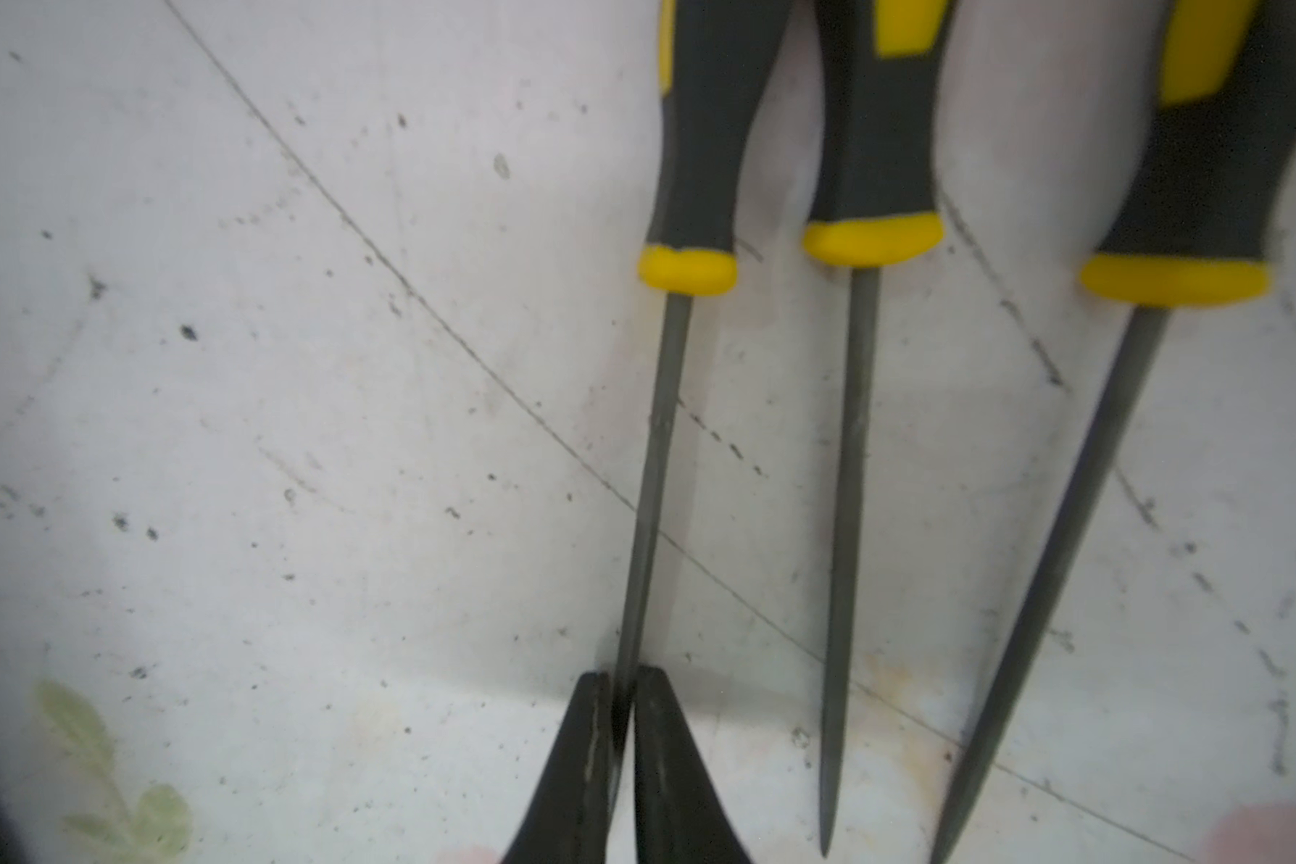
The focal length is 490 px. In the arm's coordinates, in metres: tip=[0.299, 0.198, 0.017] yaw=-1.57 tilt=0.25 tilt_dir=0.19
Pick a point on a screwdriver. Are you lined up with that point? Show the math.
Screwdriver: at (1181, 255)
Where the gripper would land: (619, 691)
Gap right in the image ≈ 0.070 m
Gap up in the image ≈ 0.076 m
Image right, in the arm's axes = (cos(yaw), sin(yaw)) = (cos(-1.57), sin(-1.57)) = (0.001, -1.000)
Image up, in the arm's axes = (-sin(yaw), cos(yaw)) = (1.000, 0.001)
Move = gap right * image right + gap up * image up = 0.070 * (0.001, -1.000) + 0.076 * (1.000, 0.001) = (0.076, -0.070) m
Goal = tip + move = (0.299, 0.198) + (0.076, -0.070) = (0.375, 0.128) m
Length of the move = sqrt(0.076^2 + (-0.070)^2) = 0.103 m
Lined up (within 0.02 m)? 0.103 >= 0.02, so no
